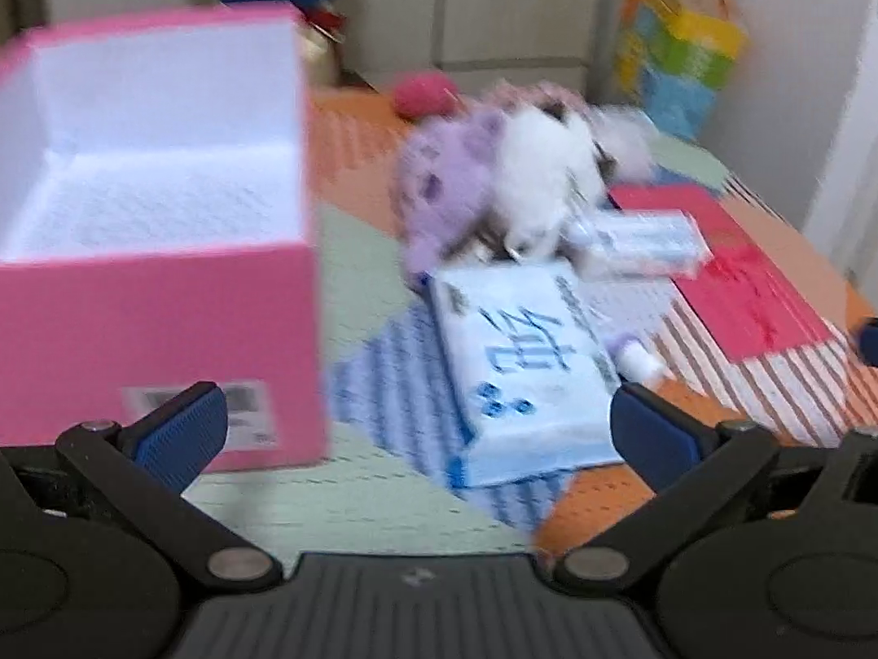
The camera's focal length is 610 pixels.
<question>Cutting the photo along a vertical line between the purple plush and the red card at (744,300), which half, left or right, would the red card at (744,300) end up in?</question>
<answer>right</answer>
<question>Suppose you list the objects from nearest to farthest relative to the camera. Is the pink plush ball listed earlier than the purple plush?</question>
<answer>no</answer>
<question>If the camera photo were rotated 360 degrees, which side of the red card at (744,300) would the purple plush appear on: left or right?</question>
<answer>left</answer>
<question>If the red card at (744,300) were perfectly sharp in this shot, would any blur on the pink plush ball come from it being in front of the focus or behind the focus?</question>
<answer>behind the focus</answer>
